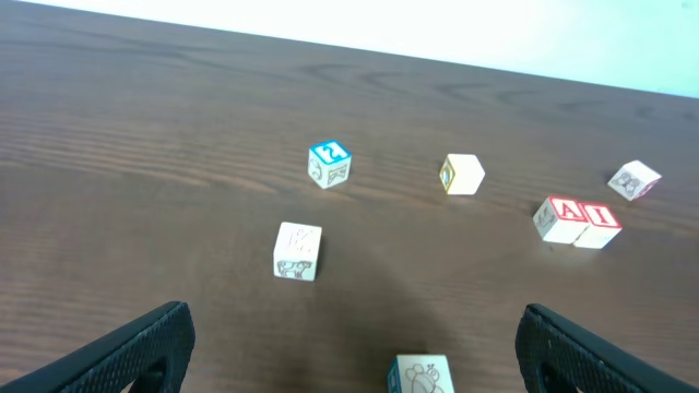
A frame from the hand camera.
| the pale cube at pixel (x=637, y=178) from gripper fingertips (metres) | 0.421 |
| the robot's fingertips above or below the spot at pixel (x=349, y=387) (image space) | above |
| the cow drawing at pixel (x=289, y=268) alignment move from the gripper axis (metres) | left 0.044, down 0.084 |
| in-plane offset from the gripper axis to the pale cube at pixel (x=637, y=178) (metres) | right 0.307, down 0.076 |
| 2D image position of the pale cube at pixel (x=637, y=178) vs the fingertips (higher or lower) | higher |
